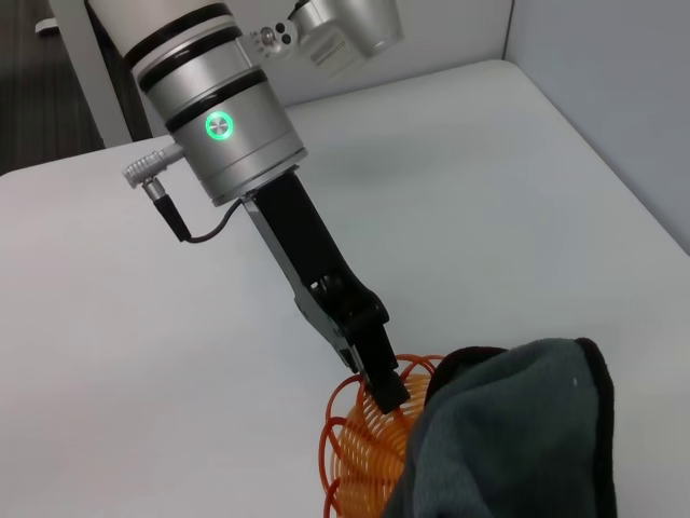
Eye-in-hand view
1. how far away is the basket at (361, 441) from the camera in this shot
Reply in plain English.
The basket at (361, 441) lies at roughly 12.2 inches from the camera.
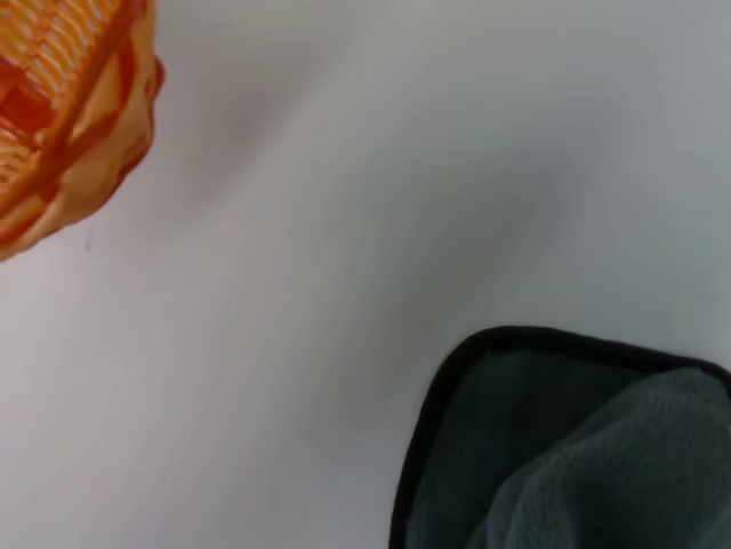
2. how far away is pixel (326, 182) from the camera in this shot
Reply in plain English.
Pixel (326, 182) lies at roughly 10.5 inches from the camera.
